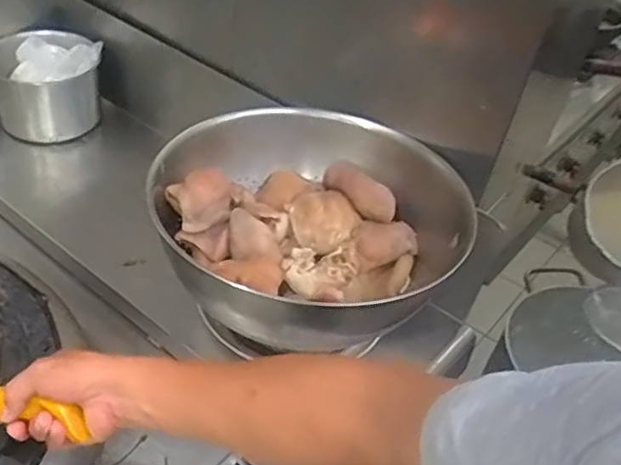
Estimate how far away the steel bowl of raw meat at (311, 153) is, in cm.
82.9
